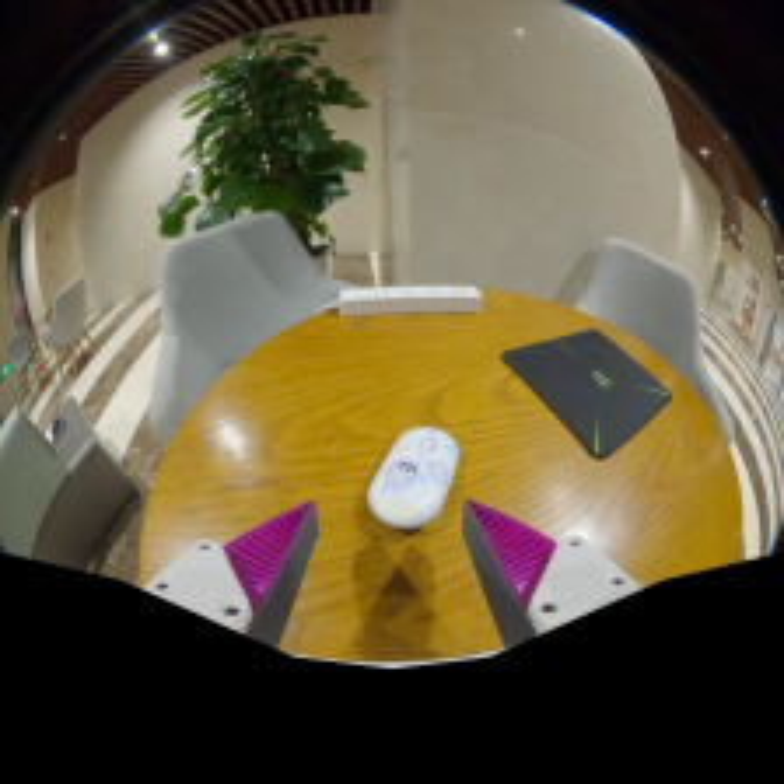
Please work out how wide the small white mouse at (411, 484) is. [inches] About 2.2 inches
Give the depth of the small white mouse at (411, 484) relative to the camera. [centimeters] About 23.4 centimeters
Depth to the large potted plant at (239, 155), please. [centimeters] About 86.7 centimeters
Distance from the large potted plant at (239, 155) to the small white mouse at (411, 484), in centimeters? About 141.0 centimeters
